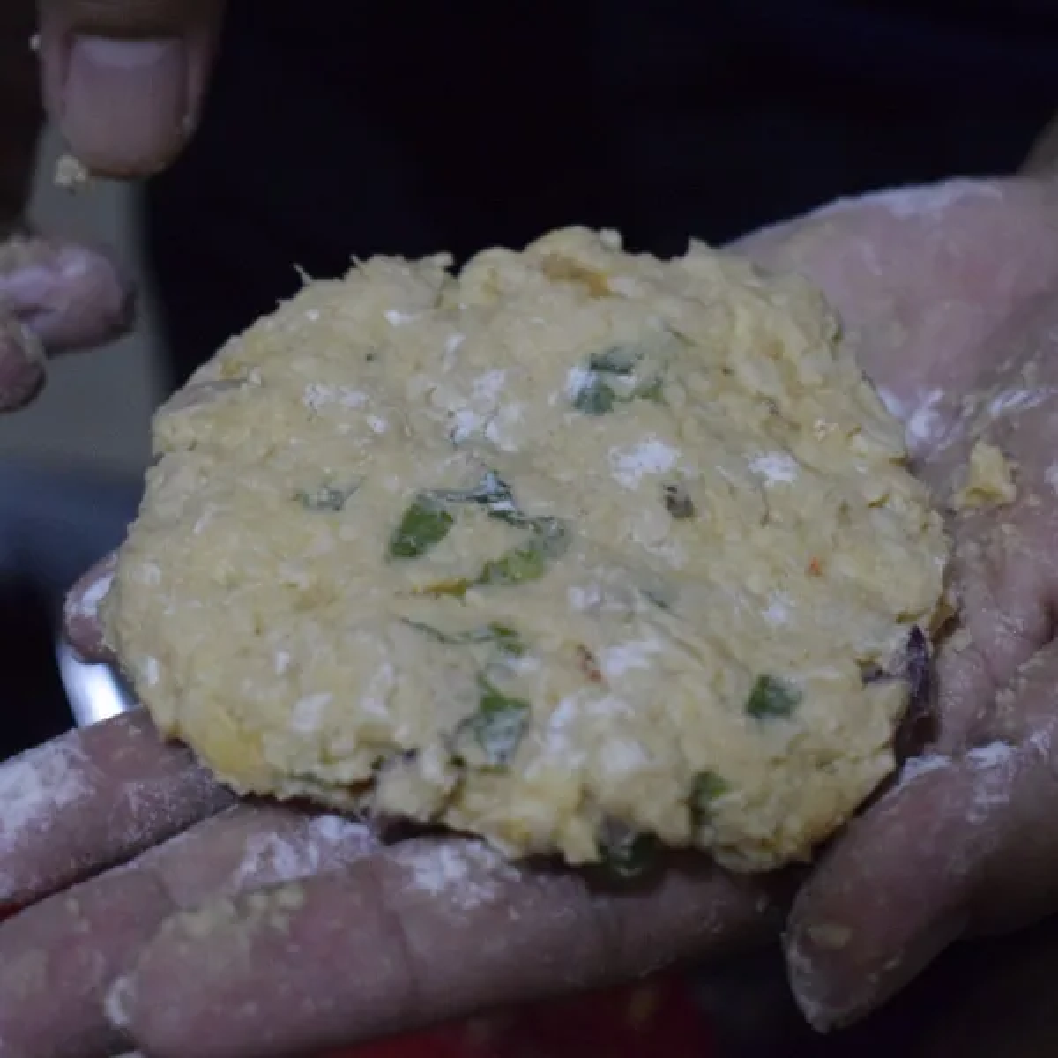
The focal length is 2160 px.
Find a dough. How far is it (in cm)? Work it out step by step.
Location: (542, 554)
Opposite edges: (133, 533), (944, 575)
Apparent span = √((944 − 133)² + (575 − 533)²) = 812 px
Actual span ≈ 9.2 cm
Distance = focal length × actual span / apparent span = 2160 × 9.2 / 812 = 24.5 cm
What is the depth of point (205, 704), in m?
0.236
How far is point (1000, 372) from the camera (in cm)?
27.9
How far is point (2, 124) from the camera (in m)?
0.320
